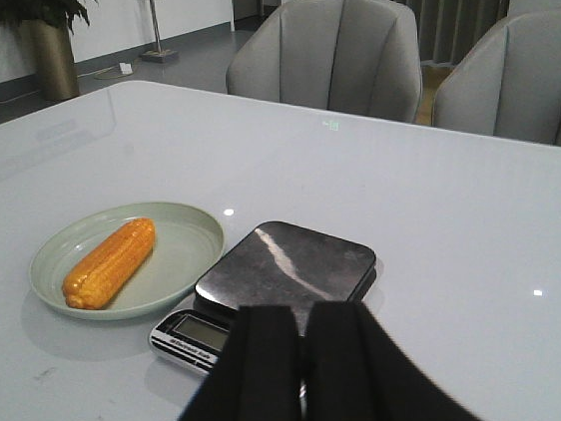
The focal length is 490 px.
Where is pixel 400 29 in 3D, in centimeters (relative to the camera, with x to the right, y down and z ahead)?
(26.7, -40.1, 108.7)

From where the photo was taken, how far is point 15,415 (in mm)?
389

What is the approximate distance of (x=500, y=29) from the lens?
3.318 ft

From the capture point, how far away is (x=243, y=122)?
0.914m

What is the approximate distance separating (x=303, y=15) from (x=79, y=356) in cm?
99.3

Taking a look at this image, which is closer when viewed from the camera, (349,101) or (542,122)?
(542,122)

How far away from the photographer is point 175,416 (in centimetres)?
38.2

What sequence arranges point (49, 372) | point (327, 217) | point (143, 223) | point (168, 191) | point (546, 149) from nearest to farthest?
point (49, 372) → point (143, 223) → point (327, 217) → point (168, 191) → point (546, 149)

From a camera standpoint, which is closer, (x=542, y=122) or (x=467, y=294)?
(x=467, y=294)

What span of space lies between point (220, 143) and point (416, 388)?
0.776 metres

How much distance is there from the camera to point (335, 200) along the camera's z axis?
0.655 m

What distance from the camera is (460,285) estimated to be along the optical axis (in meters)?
0.497

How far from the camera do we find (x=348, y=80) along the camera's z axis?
1186 mm

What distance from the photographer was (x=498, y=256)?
53.5 cm

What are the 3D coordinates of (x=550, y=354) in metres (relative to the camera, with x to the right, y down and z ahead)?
(0.229, 0.122, 0.418)

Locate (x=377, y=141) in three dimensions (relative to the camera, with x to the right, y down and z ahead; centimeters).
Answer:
(16.2, -11.6, 81.6)

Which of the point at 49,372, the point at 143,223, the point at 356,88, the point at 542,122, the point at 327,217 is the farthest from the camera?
the point at 356,88

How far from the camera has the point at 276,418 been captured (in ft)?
0.246

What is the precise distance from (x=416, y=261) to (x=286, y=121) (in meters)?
0.460

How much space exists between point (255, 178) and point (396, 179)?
8.04 inches

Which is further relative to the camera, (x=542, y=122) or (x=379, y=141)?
(x=542, y=122)

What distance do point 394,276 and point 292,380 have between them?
44.4 centimetres

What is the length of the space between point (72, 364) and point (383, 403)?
41.8 centimetres
